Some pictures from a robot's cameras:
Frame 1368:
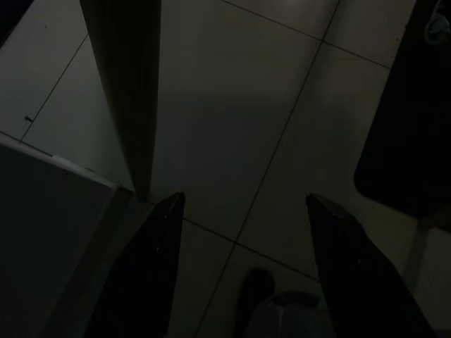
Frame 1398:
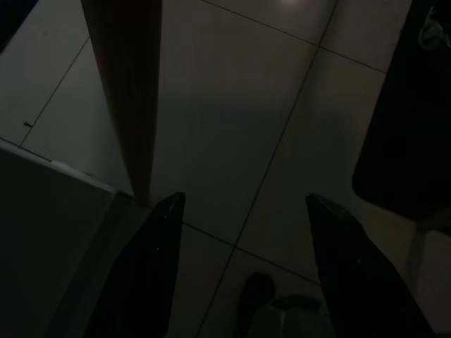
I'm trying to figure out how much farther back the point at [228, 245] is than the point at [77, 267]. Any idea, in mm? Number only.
109
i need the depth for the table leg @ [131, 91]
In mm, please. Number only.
239
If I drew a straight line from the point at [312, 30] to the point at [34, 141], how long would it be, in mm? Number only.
815
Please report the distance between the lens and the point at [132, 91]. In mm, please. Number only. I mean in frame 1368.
239
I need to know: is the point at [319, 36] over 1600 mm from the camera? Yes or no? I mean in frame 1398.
no
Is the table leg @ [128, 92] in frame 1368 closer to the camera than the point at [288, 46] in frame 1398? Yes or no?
yes
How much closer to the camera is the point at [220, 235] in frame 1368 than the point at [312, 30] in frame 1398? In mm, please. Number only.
154
